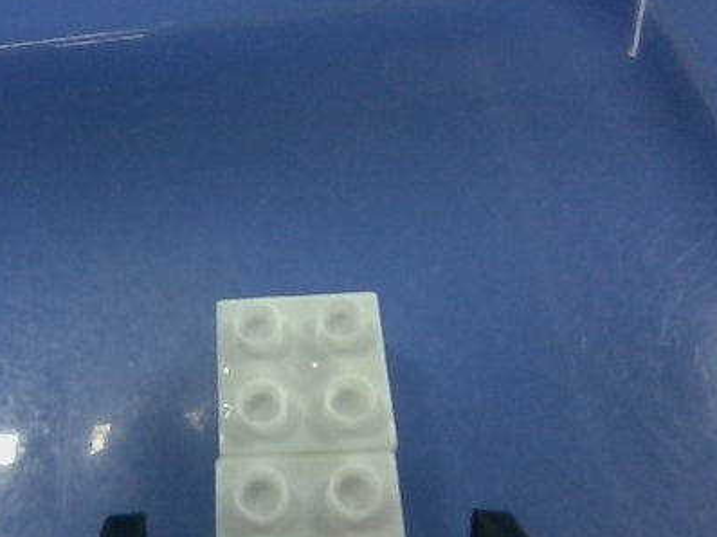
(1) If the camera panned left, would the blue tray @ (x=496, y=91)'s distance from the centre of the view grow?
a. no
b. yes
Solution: b.
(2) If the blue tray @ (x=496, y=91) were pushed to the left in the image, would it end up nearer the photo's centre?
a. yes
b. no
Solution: a.
